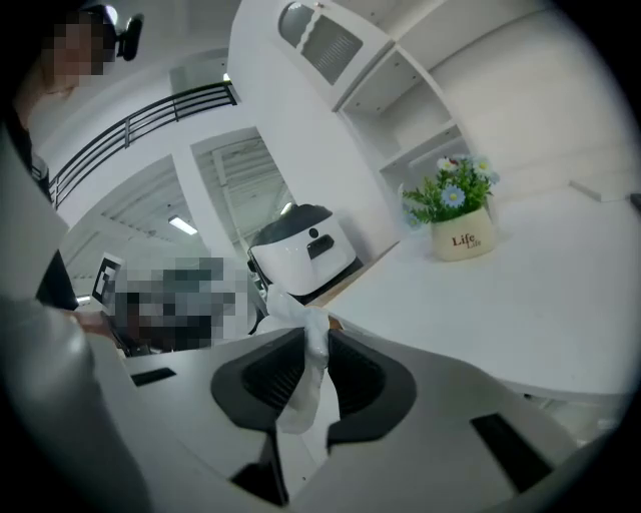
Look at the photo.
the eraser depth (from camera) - Not in this picture
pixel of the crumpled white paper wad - (315, 347)
